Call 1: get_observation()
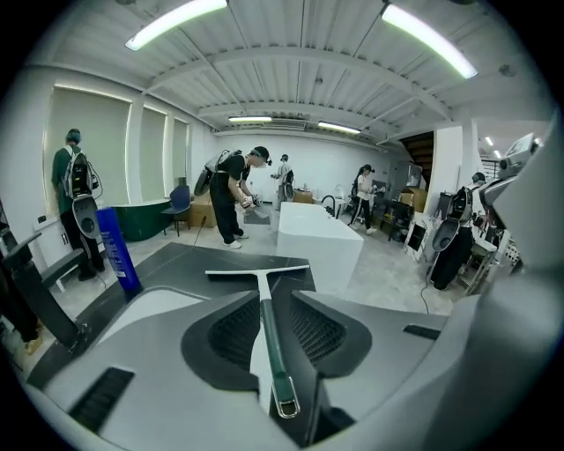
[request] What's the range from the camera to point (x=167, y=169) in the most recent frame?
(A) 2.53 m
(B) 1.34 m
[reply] A
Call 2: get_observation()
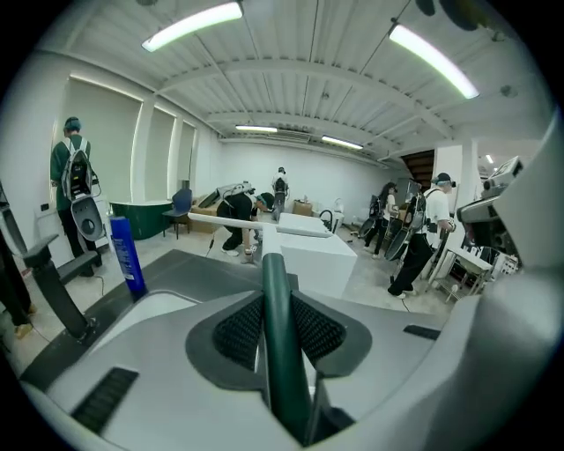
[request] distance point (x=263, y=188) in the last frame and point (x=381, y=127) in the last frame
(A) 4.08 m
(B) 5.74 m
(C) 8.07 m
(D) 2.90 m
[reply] A
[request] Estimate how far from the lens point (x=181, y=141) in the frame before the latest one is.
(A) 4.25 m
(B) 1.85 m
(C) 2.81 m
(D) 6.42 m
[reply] C
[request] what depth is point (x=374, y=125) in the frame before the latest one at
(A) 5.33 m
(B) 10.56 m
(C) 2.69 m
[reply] C
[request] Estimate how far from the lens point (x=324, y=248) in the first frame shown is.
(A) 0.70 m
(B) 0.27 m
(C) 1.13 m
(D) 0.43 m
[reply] C
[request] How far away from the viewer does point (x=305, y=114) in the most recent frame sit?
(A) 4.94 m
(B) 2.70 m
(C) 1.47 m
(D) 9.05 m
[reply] B
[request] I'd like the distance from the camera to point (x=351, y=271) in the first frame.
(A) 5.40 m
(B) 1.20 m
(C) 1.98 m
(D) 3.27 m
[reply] B
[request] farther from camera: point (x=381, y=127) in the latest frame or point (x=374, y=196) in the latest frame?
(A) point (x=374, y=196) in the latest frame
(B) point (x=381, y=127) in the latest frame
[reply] A
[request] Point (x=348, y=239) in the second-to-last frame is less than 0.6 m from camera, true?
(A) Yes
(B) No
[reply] B
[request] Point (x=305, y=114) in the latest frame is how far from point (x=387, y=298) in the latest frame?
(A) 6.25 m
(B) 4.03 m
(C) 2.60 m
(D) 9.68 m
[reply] B
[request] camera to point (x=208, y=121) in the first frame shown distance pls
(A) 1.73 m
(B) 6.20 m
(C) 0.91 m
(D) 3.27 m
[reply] D
